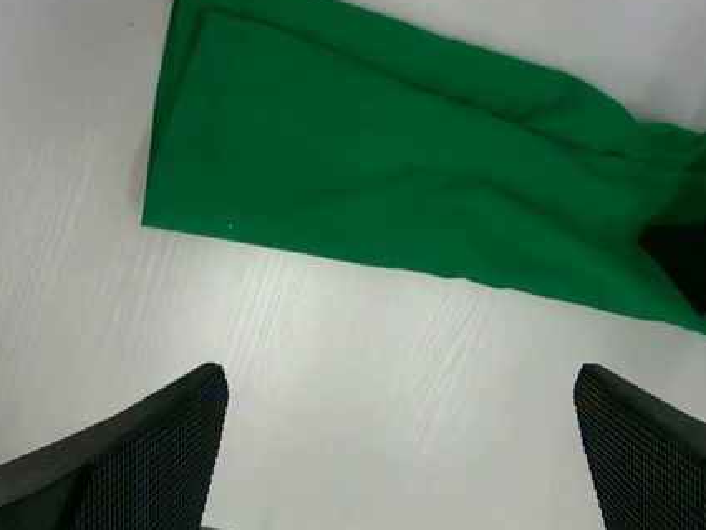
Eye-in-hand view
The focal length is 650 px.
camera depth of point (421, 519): 47.4 centimeters
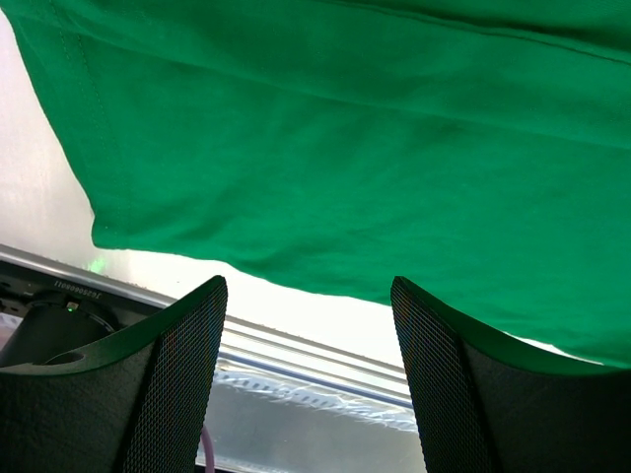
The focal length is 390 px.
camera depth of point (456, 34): 13.6 centimeters
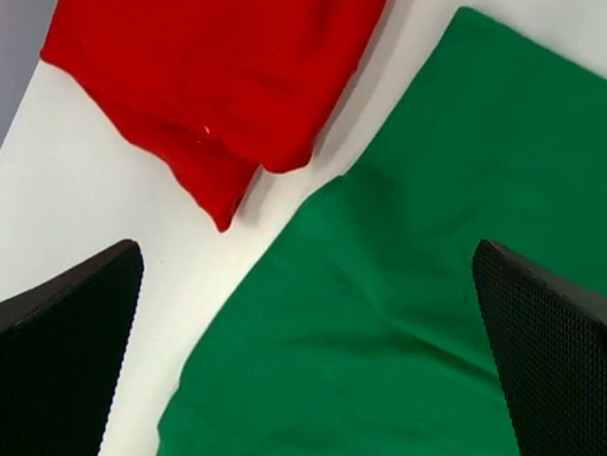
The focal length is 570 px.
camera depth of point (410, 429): 31.4 centimeters
